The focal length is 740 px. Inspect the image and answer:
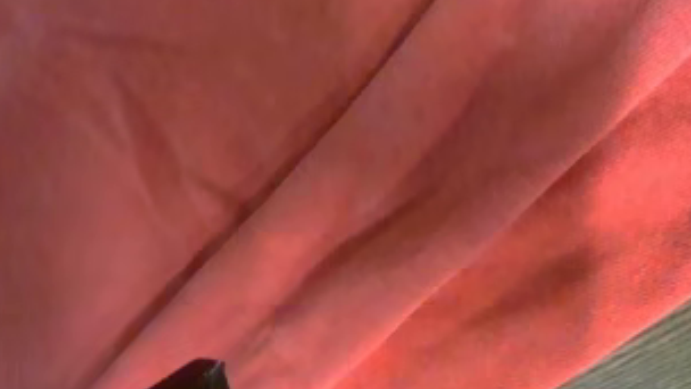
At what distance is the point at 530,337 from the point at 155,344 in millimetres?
122

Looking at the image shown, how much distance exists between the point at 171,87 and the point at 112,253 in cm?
6.3

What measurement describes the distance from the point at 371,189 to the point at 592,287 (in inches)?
2.28

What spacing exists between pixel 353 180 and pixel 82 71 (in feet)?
0.322

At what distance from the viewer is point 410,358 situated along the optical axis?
0.640ft

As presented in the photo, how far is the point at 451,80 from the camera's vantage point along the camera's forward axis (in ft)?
0.540

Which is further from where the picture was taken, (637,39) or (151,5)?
(151,5)

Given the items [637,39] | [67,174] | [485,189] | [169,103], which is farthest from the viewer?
[67,174]

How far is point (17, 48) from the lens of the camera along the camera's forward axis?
0.248 metres

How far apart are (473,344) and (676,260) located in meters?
0.056

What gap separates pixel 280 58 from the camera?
0.191 meters

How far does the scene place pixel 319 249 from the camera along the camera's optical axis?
0.198m

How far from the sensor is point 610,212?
153 millimetres

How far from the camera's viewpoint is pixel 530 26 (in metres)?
0.150

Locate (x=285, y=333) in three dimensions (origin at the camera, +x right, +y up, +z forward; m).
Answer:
(-0.015, -0.037, 0.211)

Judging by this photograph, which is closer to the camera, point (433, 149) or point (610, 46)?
point (610, 46)

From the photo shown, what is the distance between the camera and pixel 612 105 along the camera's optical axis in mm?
144

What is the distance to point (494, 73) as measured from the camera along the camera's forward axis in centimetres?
15.8

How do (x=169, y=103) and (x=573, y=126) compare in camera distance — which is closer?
(x=573, y=126)

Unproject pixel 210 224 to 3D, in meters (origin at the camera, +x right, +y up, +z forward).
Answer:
(-0.037, -0.008, 0.222)

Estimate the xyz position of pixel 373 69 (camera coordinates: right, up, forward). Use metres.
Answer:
(0.007, 0.030, 0.177)

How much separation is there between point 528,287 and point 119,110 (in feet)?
0.430

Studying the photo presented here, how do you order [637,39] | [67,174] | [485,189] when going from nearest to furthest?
[637,39]
[485,189]
[67,174]
